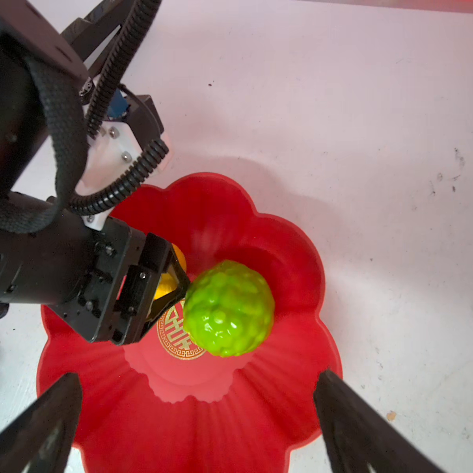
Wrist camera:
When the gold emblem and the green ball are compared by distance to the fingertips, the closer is the green ball.
